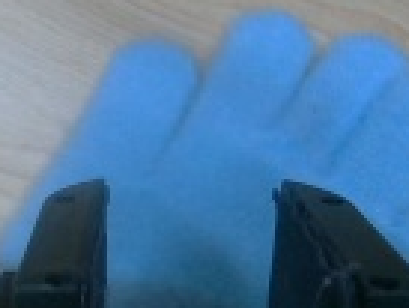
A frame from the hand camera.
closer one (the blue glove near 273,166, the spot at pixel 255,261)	the spot at pixel 255,261
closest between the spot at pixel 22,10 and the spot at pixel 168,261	the spot at pixel 168,261
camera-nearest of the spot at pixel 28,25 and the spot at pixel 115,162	the spot at pixel 115,162
